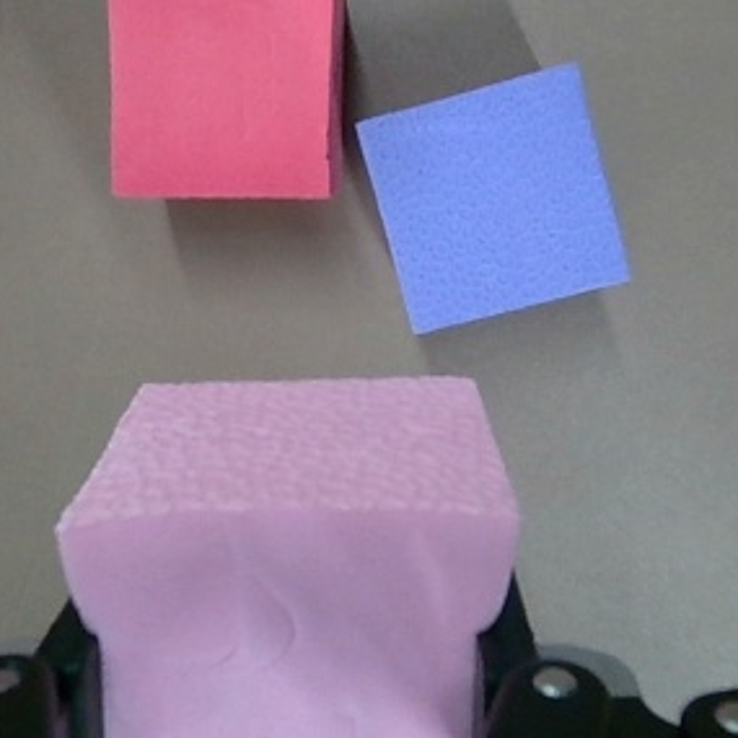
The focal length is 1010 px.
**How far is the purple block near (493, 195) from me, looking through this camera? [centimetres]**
26.8 centimetres from the camera.

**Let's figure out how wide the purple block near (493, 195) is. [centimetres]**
Best guess: 6.0 centimetres.

